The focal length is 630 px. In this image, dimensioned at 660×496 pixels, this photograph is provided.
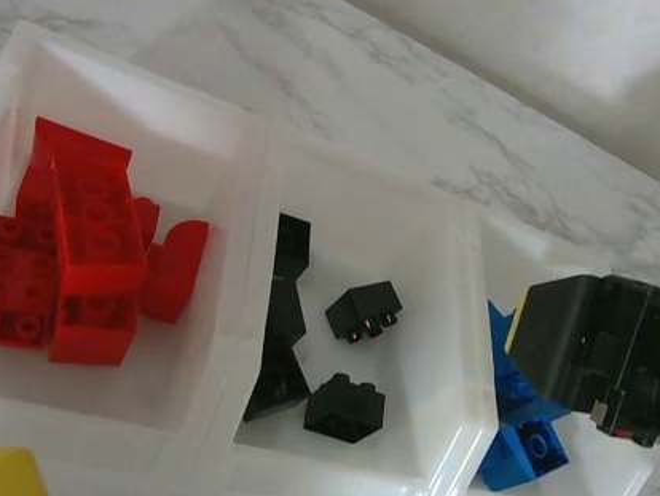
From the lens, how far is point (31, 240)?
29.5cm

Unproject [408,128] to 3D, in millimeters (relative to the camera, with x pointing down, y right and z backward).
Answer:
(-97, 65, -515)

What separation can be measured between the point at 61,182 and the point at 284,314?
122 mm

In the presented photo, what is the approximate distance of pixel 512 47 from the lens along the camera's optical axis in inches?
23.76

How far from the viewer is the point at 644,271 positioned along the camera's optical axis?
0.57 meters

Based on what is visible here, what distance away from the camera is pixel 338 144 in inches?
18.34

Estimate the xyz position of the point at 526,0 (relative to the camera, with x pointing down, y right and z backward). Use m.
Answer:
(-0.220, 0.176, -0.564)

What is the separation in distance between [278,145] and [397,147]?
0.19 m

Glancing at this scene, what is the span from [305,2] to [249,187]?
0.30m

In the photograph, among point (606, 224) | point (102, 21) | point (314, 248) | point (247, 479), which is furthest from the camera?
point (606, 224)

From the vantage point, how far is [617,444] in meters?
0.35

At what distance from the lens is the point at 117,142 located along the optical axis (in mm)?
324

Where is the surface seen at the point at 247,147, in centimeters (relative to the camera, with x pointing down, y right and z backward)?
(-5.0, -4.1, -32.0)

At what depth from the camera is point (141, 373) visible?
1.000 feet

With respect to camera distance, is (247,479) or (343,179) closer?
(247,479)

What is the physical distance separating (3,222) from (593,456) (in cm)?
34.5

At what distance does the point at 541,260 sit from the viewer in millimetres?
388

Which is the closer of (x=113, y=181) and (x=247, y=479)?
(x=247, y=479)

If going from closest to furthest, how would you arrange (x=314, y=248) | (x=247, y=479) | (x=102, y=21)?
(x=247, y=479)
(x=314, y=248)
(x=102, y=21)

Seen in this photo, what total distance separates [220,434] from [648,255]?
49.3 cm

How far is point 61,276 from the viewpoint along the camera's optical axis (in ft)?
0.86

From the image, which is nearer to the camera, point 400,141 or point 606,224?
point 400,141

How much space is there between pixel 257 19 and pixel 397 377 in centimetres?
30.3
